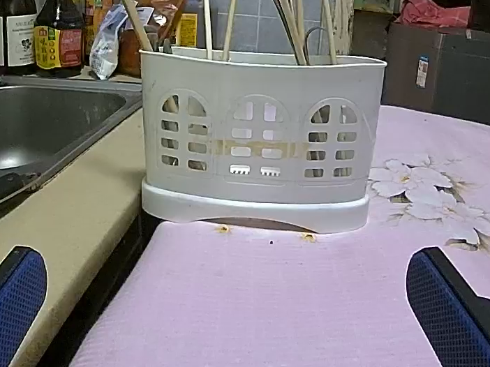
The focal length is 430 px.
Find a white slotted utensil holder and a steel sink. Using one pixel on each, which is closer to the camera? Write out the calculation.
White slotted utensil holder: at (262, 140), depth ~ 30.0 cm
Steel sink: at (11, 126), depth ~ 71.8 cm
Depths: 30.0 < 71.8
Answer: white slotted utensil holder
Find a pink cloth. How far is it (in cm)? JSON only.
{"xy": [290, 356], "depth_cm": 19.0}
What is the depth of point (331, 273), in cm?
26.2
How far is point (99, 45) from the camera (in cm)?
77.5
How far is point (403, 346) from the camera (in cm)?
19.2
